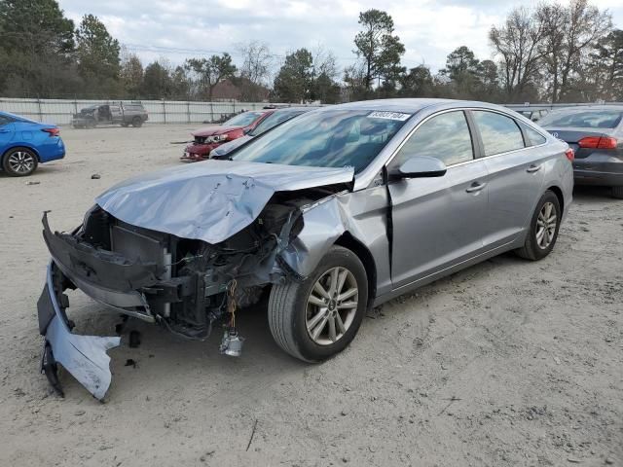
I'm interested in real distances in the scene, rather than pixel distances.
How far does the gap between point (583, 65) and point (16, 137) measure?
61423 millimetres

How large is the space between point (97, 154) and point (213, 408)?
51.3 feet

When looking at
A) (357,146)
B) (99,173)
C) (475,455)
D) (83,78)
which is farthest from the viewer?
(83,78)

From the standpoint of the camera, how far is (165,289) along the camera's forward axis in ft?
9.89

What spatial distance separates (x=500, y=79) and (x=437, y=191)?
217 feet

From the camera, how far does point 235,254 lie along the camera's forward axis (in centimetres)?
329

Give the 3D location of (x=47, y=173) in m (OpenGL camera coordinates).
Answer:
(-6.17, 1.40, -12.37)

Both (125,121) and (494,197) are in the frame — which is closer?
(494,197)

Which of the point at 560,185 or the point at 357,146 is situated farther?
the point at 560,185

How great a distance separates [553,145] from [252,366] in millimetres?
3944

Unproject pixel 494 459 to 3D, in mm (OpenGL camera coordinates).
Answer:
(888, -1095, -2562)

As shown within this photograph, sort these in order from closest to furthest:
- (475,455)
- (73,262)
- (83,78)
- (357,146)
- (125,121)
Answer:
(475,455) < (73,262) < (357,146) < (125,121) < (83,78)

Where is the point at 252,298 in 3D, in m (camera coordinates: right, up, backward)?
(-0.39, -0.43, -3.51)

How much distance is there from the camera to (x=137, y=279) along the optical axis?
3023mm

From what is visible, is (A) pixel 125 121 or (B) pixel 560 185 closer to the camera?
(B) pixel 560 185

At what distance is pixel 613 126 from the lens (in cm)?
862

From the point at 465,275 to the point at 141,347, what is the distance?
121 inches

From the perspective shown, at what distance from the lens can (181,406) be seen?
304 cm

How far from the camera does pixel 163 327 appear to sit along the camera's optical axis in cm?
321

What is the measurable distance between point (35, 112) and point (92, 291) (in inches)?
1631

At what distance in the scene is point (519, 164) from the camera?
4.86 m

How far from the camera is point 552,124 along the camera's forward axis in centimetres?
945

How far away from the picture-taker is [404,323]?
4.08 metres
